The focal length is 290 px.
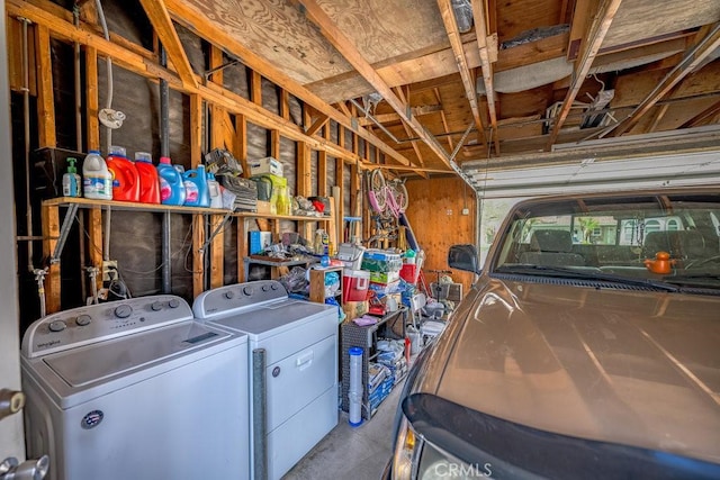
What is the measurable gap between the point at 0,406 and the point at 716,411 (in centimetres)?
131

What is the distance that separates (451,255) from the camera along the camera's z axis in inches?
80.4

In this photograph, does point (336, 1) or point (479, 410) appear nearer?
point (479, 410)

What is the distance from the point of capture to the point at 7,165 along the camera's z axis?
0.50 meters

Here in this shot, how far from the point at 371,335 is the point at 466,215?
4.83 meters

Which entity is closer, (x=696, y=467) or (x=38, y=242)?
(x=696, y=467)

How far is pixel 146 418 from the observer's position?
3.91 feet

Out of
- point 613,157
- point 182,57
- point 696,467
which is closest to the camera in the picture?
point 696,467

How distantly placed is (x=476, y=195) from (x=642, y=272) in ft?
15.2

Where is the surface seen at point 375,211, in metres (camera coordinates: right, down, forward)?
(0.26, -0.49, 5.11)

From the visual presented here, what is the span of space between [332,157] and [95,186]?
2894mm

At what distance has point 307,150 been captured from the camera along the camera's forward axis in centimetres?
333

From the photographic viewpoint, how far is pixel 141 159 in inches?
67.6

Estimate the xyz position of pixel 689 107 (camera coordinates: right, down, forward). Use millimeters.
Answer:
(4240, -1710, 3779)

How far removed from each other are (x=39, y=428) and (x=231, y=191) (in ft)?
4.91

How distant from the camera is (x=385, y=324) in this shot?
10.8 feet

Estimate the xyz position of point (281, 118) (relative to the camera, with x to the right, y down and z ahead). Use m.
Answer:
(-0.78, -1.21, 2.93)

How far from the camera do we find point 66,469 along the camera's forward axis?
1.00 metres

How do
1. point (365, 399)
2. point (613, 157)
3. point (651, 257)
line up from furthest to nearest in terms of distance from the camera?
point (613, 157), point (365, 399), point (651, 257)

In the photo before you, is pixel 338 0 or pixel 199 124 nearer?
pixel 338 0

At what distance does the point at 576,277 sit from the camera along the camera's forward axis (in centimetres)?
150

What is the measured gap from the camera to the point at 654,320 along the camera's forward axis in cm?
100

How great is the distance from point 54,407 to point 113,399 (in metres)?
0.16
